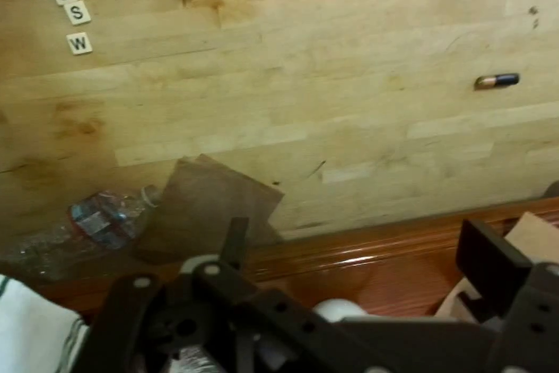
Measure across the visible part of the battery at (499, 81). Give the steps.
Real span ≈ 5.7 cm
Edge pixels: (473, 84), (519, 79)
Span in the image = √((519 - 473)² + (84 - 79)²) = 46 px
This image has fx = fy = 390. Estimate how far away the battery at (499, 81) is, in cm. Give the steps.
Distance from the camera = focal length × real span / span in the image = 390 × 5.7 / 46 = 48.3 cm
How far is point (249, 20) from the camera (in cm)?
40.9
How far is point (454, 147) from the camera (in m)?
0.54
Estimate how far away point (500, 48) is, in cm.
47.1
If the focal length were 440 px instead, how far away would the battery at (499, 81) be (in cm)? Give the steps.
Distance from the camera = focal length × real span / span in the image = 440 × 5.7 / 46 = 54.5 cm
